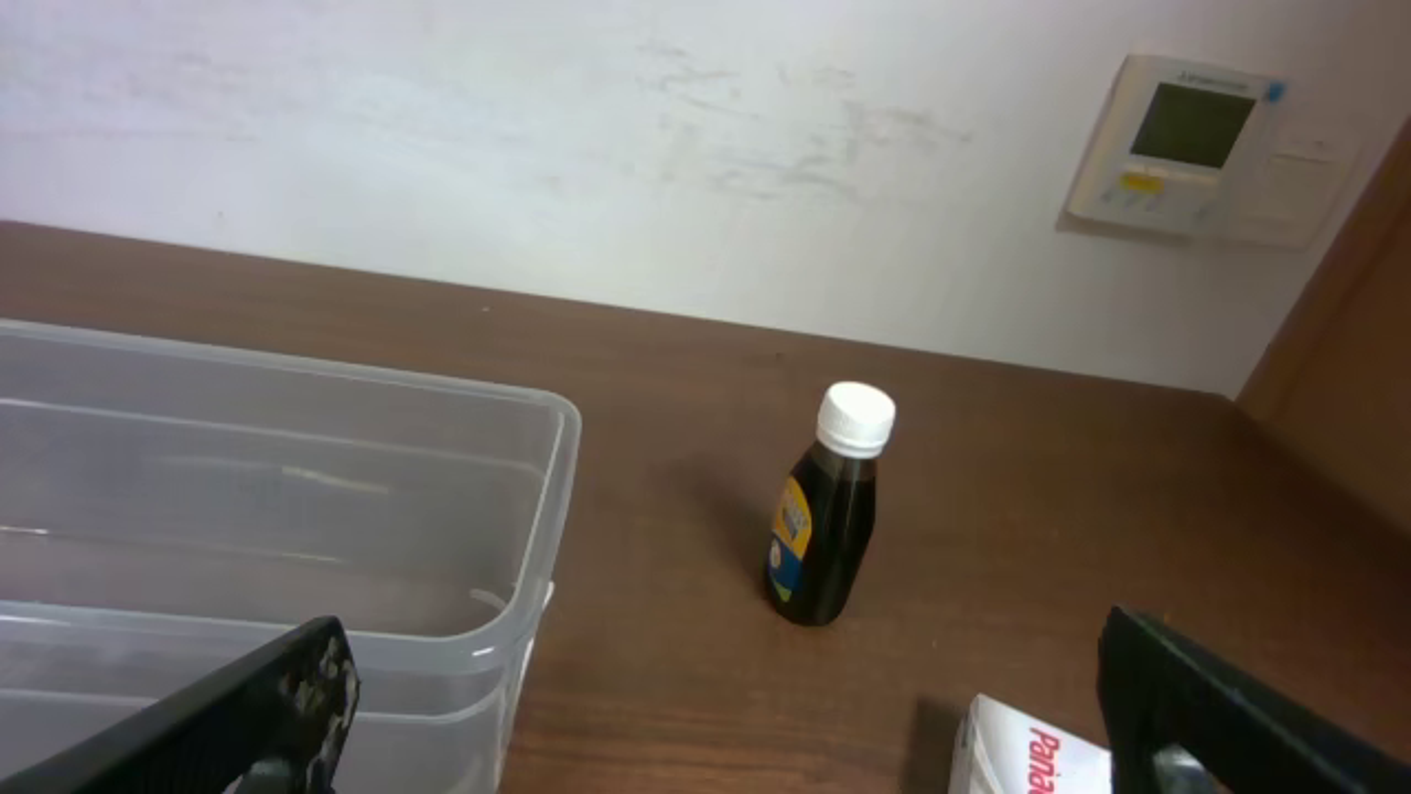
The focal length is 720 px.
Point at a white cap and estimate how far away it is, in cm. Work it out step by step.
Pixel: (860, 409)
Endpoints: (845, 456), (866, 383)
Size in the image = sqrt((866 - 845)^2 + (456 - 383)^2) = 76 px
True size ≈ 3.2 cm
Distance = focal length * true size / size in the image = 720 * 3.2 / 76 = 30.3 cm
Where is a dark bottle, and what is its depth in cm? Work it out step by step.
Pixel: (825, 510)
Endpoints: (785, 488), (871, 517)
Size in the image = sqrt((871 - 785)^2 + (517 - 488)^2) = 91 px
True size ≈ 3.9 cm
Distance = focal length * true size / size in the image = 720 * 3.9 / 91 = 30.9 cm
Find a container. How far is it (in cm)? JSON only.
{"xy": [248, 492], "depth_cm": 29.6}
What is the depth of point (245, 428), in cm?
28.1
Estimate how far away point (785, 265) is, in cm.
62.6
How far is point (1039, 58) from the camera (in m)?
0.552
